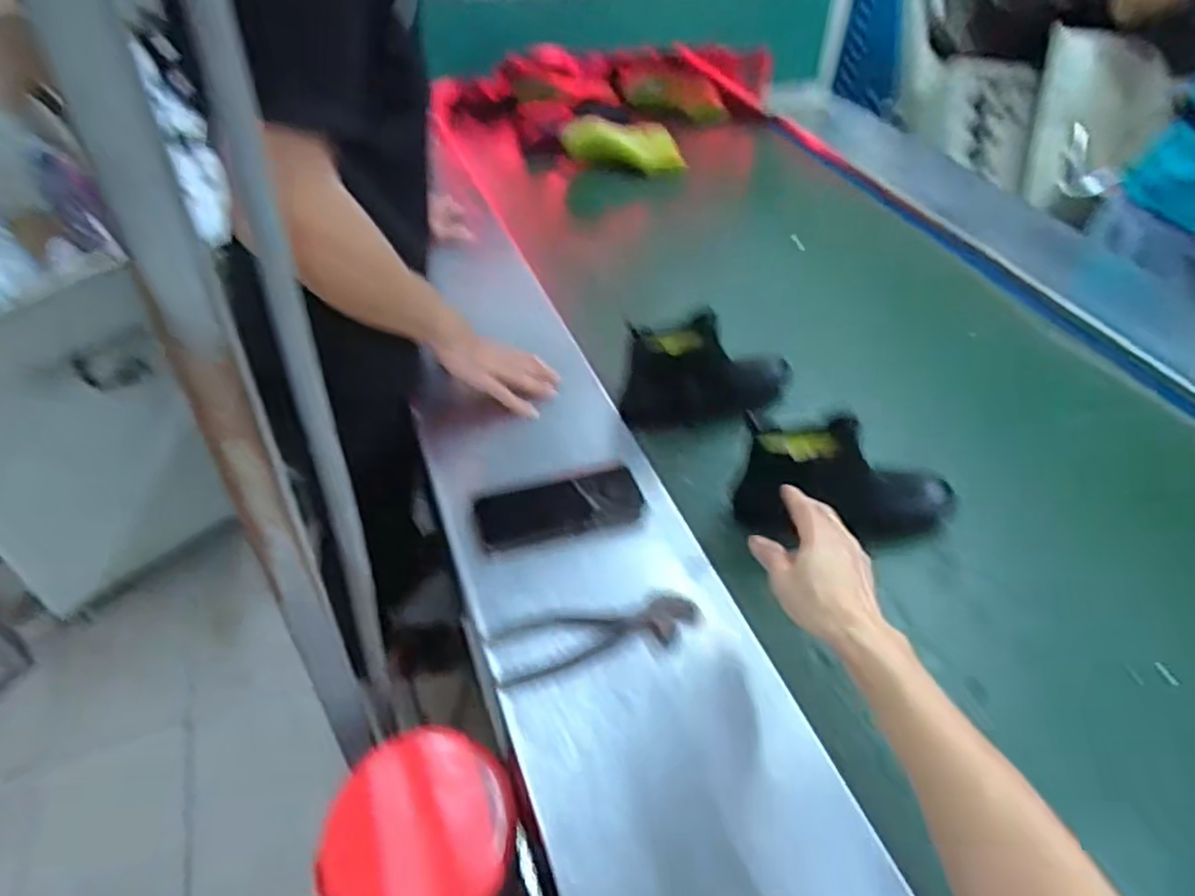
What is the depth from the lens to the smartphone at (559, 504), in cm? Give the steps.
Edge pixels: (475, 527), (641, 491)
True size parallel to the image plane ≈ 17.7 cm
Size in the image = √((641 − 475)² + (527 − 491)²) = 170 px
Focal length ≈ 700 px
Depth = focal length × true size / size in the image = 700 × 17.7 / 170 = 72.9 cm
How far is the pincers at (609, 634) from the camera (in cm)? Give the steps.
Edge pixels: (492, 649), (688, 597)
True size parallel to the image plane ≈ 18.1 cm
Size in the image = √((688 − 492)² + (649 − 597)²) = 203 px
Depth = focal length × true size / size in the image = 700 × 18.1 / 203 = 62.4 cm
